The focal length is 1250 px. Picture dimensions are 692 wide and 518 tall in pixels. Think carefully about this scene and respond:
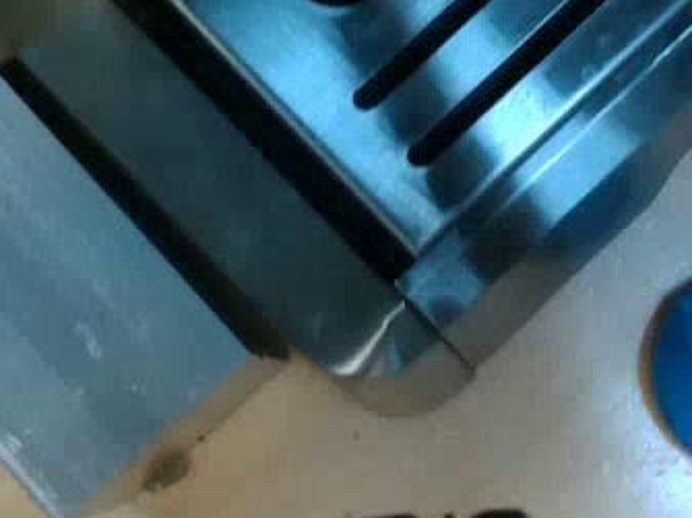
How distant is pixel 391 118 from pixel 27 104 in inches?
2.94

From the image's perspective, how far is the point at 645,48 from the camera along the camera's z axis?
0.805 ft

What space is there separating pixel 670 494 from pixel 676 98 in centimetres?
9.8

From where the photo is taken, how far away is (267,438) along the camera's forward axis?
301 millimetres

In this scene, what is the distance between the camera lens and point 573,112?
245mm

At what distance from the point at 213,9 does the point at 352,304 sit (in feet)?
0.212

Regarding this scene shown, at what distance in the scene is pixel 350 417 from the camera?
0.299 m

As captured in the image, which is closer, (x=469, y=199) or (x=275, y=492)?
(x=469, y=199)

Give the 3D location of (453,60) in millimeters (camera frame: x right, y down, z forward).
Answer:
(21, -39, 248)

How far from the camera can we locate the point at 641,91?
24.5 cm

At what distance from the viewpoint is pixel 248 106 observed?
0.832 ft

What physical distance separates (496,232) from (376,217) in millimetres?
24

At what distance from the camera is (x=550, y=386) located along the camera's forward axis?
29.5 centimetres

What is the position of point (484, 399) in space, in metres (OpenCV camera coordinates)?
(0.033, 0.034, 0.296)

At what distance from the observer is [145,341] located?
0.834 ft

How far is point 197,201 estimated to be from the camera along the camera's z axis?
0.838 feet

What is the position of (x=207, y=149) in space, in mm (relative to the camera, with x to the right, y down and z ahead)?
(-27, -22, 254)

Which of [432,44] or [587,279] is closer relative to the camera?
[432,44]

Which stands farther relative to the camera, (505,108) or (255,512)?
(255,512)

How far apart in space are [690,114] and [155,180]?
109 millimetres

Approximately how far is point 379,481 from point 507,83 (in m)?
0.104
